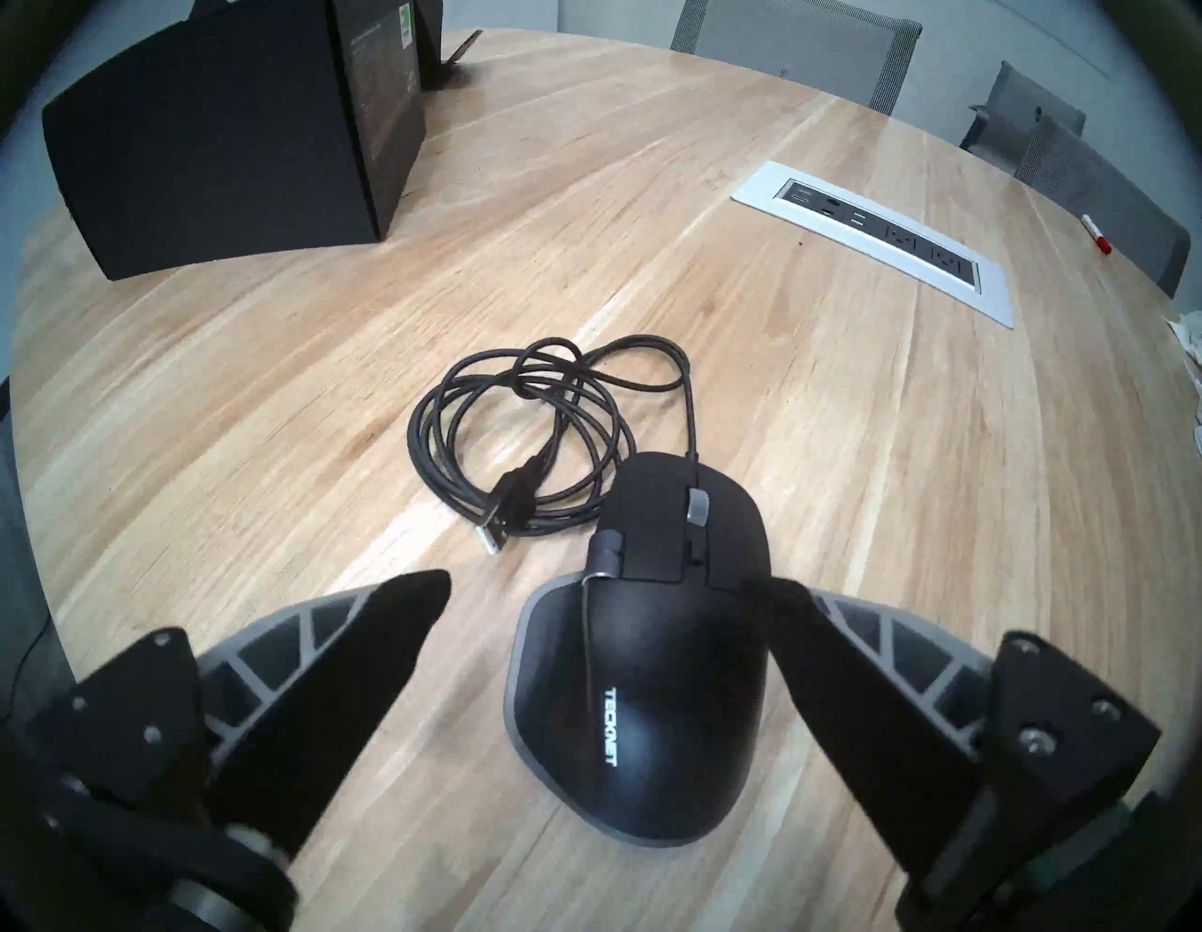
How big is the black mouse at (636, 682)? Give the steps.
True size ≈ 11.8 cm
Edge pixels: (609, 833), (677, 456)
Apparent size = √((677 − 609)² + (833 − 456)²) = 383 px
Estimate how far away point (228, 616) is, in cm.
14.6
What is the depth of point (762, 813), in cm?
12.6
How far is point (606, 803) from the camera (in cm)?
10.5
